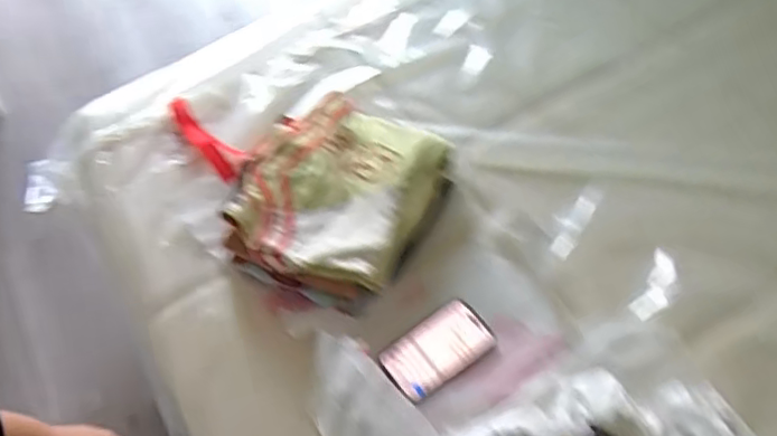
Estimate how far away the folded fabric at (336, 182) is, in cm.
100.3
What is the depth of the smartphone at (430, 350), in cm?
91.1
